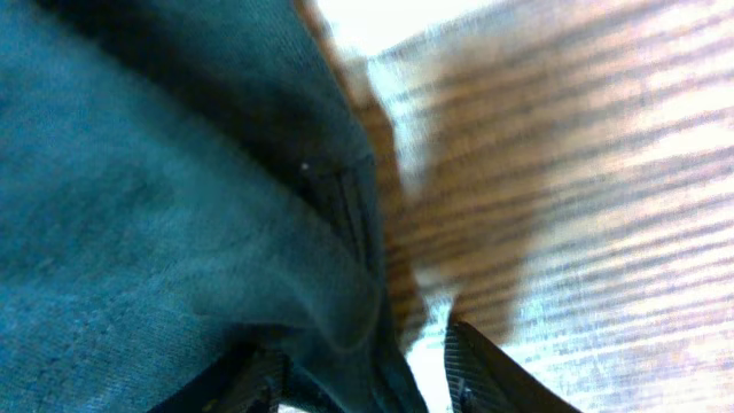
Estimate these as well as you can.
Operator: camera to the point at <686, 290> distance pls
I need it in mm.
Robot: Approximately 83 mm.
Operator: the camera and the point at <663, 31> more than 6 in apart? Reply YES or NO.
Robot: NO
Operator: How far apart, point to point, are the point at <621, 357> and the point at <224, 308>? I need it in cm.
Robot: approx 9.9 cm
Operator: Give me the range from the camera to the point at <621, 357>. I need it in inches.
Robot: That's 3.6 in.
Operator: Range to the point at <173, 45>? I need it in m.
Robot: It's 0.077 m away.
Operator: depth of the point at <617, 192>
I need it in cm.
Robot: Depth: 7.8 cm.
